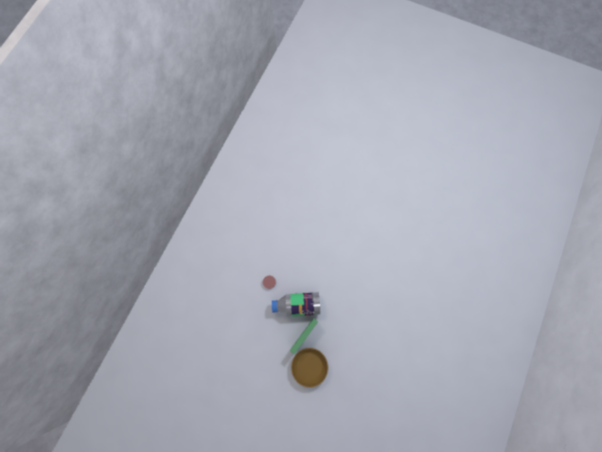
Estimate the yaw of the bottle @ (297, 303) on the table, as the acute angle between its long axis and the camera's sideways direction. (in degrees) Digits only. 4
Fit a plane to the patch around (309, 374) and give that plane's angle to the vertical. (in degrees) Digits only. 88
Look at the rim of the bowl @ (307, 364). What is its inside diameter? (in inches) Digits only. 3.4
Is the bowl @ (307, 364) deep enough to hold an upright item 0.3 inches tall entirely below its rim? yes
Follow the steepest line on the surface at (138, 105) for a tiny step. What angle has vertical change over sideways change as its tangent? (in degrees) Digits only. 90
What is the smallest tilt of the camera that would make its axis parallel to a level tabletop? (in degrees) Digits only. 77
